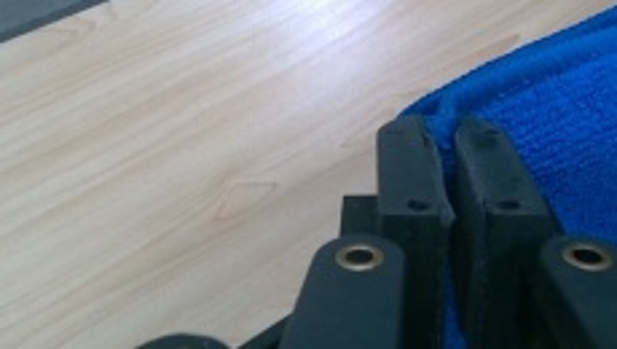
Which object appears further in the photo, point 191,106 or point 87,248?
point 191,106

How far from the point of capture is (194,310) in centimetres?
24.2

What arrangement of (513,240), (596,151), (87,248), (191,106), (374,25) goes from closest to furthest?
(513,240) < (596,151) < (87,248) < (191,106) < (374,25)

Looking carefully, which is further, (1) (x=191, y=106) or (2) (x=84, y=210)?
(1) (x=191, y=106)

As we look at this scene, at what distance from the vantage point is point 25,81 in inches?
13.13

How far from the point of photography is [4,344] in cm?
24.1

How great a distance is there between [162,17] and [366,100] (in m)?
0.144

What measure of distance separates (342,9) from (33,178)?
7.59 inches

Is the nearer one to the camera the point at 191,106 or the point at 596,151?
the point at 596,151

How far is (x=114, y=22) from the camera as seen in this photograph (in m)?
0.362

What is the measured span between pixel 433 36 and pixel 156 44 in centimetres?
16.2

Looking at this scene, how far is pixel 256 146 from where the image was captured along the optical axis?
0.292 m

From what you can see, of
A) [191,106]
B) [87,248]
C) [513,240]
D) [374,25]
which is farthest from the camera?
[374,25]

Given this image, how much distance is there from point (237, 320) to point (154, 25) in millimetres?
201

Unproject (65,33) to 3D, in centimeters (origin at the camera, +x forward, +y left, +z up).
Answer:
(35.8, 14.3, 8.4)

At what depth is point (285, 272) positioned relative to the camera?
248 millimetres

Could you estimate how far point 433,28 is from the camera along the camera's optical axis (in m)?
0.339

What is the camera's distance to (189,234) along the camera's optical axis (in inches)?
10.40

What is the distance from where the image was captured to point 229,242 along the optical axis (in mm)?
260

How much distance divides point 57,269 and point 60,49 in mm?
149

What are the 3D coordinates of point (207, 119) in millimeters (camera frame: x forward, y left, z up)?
(306, 51, 29)

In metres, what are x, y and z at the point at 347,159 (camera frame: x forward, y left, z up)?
(0.283, -0.019, 0.007)

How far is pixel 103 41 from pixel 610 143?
0.304m
